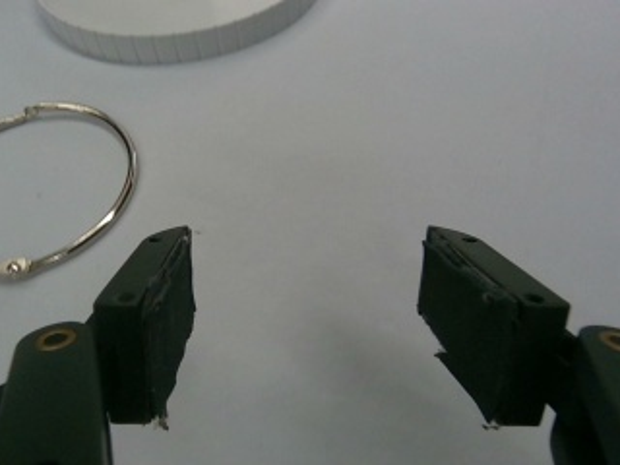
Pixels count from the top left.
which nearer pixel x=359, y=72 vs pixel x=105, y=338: pixel x=105, y=338
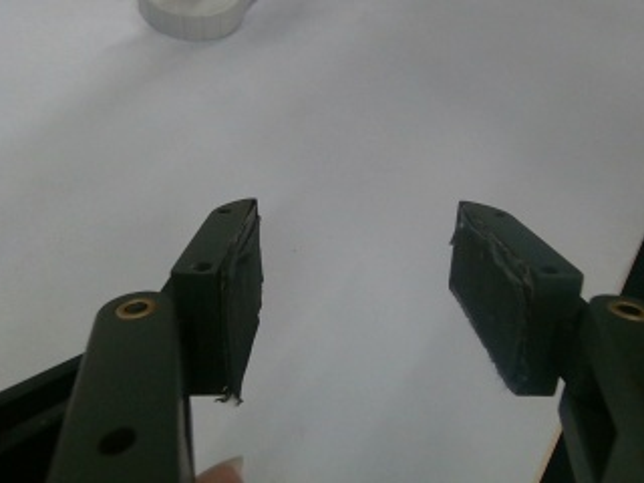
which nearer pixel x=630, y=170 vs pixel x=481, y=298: pixel x=481, y=298
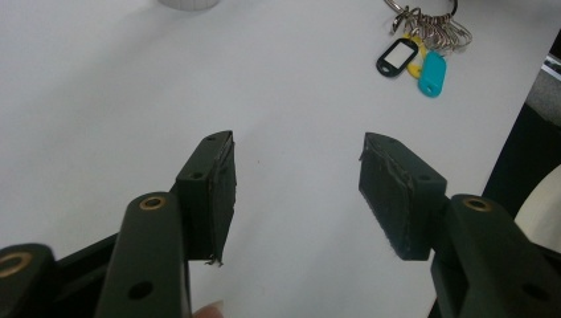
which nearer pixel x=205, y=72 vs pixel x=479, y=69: pixel x=205, y=72
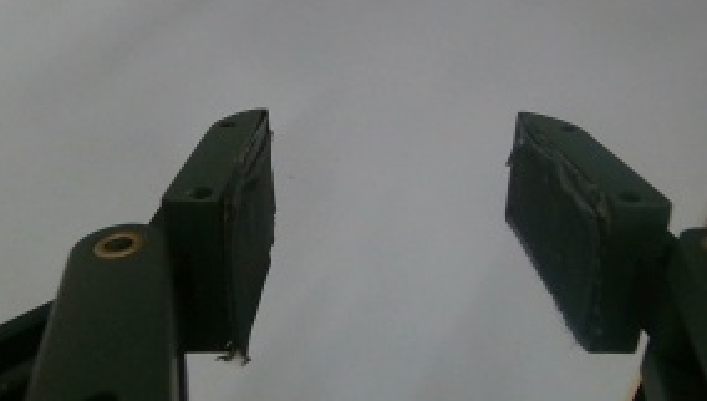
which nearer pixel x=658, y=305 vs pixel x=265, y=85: pixel x=658, y=305
